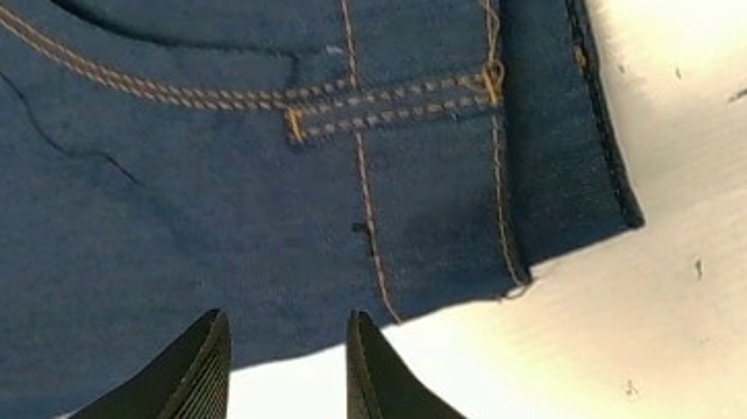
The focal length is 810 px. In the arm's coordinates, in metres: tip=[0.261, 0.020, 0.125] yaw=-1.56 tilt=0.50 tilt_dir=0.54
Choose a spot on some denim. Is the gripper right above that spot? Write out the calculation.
Denim: at (114, 36)
Where the gripper would land: (378, 161)
Offset right in the image ≈ -0.082 m
Offset up in the image ≈ 0.028 m
Image right, in the arm's axes = (cos(yaw), sin(yaw)) = (cos(-1.56), sin(-1.56)) = (0.011, -1.000)
Image up, in the arm's axes = (-sin(yaw), cos(yaw)) = (1.000, 0.011)
Move = offset right × image right + offset up × image up = -0.082 × (0.011, -1.000) + 0.028 × (1.000, 0.011) = (0.027, 0.082) m
New position = tip + move = (0.261, 0.020) + (0.027, 0.082) = (0.288, 0.102) m
Distance to move = √(0.027² + 0.082²) = 0.086 m
Lined up (within 0.02 m)? 0.086 ≥ 0.02, so no
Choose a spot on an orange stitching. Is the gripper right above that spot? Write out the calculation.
Orange stitching: at (380, 269)
Where the gripper would land: (378, 161)
Offset right in the image ≈ 0.003 m
Offset up in the image ≈ -0.032 m
Image right, in the arm's axes = (cos(yaw), sin(yaw)) = (cos(-1.56), sin(-1.56)) = (0.011, -1.000)
Image up, in the arm's axes = (-sin(yaw), cos(yaw)) = (1.000, 0.011)
Move = offset right × image right + offset up × image up = 0.003 × (0.011, -1.000) + (-0.032) × (1.000, 0.011) = (-0.032, -0.003) m
New position = tip + move = (0.261, 0.020) + (-0.032, -0.003) = (0.229, 0.017) m
Distance to move = √((-0.032)² + (-0.003)²) = 0.032 m
Lined up (within 0.02 m)? 0.032 ≥ 0.02, so no
